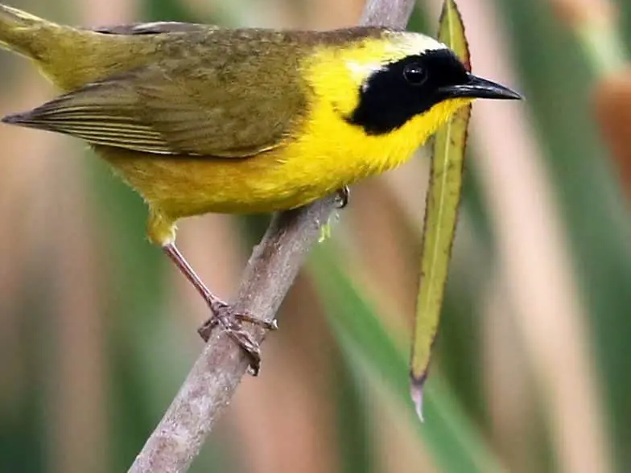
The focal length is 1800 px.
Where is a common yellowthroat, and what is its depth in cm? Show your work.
Position in the image: (237, 112)
Endpoints: (6, 117), (517, 96)
Apparent size = √((517 - 6)² + (117 - 96)²) = 511 px
Actual size ≈ 9.6 cm
Depth = focal length · actual size / apparent size = 1800 · 9.6 / 511 = 33.8 cm
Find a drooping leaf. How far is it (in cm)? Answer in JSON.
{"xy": [439, 211], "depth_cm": 29.6}
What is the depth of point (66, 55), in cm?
36.0
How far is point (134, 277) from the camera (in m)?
0.336
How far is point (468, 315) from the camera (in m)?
0.359
